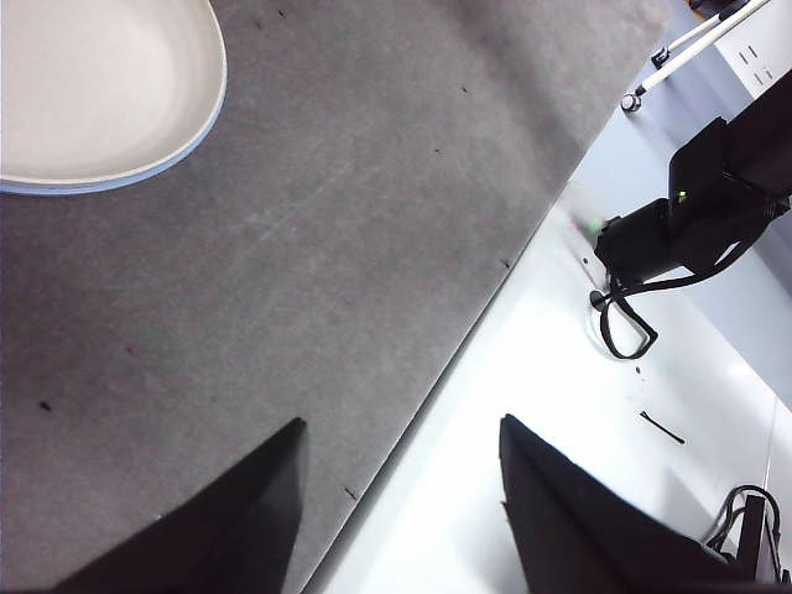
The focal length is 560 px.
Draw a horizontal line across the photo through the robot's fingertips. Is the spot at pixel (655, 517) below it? yes
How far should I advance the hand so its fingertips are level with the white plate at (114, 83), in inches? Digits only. 9.1
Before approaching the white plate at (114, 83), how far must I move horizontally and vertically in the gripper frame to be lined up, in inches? 6.4 to the left / 2.9 up
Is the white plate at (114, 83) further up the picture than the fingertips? yes
